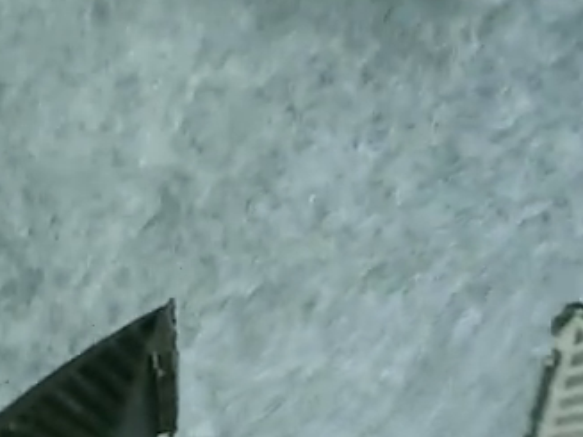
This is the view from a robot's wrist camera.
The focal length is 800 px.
<question>does the camera sit more than 10 centimeters from the surface at <398, 154></question>
<answer>Yes</answer>
<question>does the camera sit more than 7.2 centimeters from the surface at <385, 159></question>
<answer>Yes</answer>
<question>does the camera sit more than 9 centimeters from the surface at <337, 284></question>
<answer>Yes</answer>
